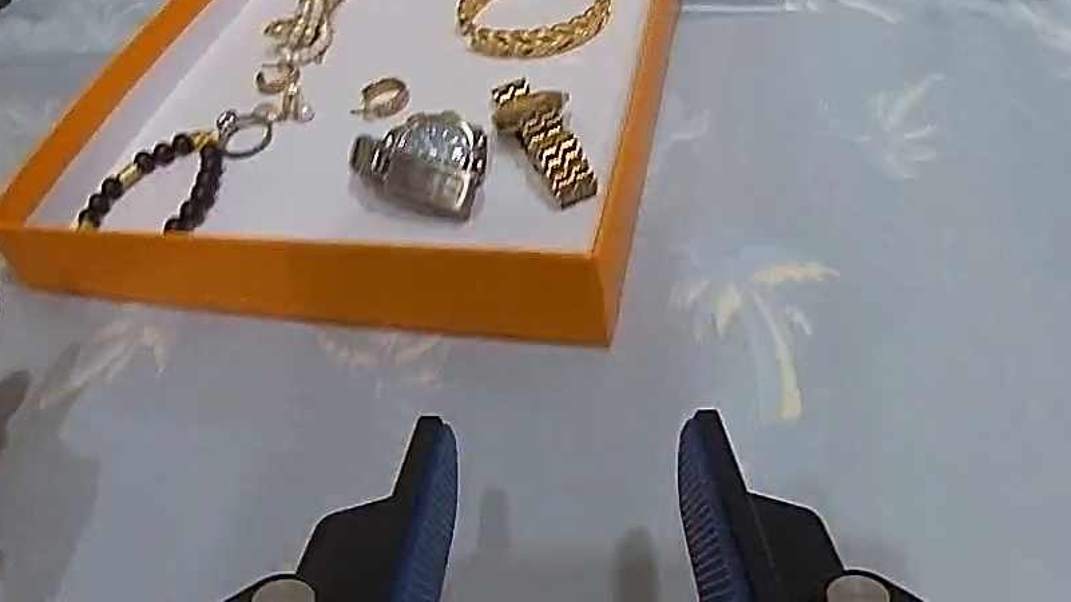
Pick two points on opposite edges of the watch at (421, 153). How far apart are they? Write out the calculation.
True size ≈ 2.9 cm
Edges: (403, 208), (435, 111)
Size in the image = √((435 − 403)² + (208 − 111)²) = 102 px
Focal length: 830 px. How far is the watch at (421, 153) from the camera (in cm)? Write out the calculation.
Distance = focal length × true size / size in the image = 830 × 2.9 / 102 = 23.6 cm
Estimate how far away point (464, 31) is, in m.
0.30
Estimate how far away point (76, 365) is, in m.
0.21
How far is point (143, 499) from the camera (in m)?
0.17
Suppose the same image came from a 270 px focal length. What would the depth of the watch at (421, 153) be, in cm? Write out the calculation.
Distance = focal length × true size / size in the image = 270 × 2.9 / 102 = 7.7 cm
